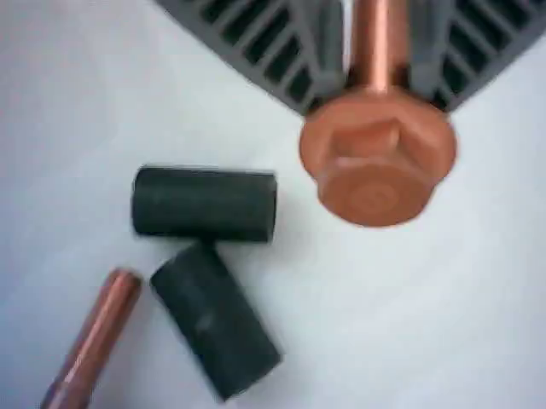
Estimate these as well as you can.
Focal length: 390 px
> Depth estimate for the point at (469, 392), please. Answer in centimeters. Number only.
25.3
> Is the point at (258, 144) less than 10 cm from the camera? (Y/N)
N
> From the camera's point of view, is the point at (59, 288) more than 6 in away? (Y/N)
Y
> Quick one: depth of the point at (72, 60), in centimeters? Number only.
19.2
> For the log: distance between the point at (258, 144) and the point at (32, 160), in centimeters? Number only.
12.2
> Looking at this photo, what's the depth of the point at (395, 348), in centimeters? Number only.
24.4
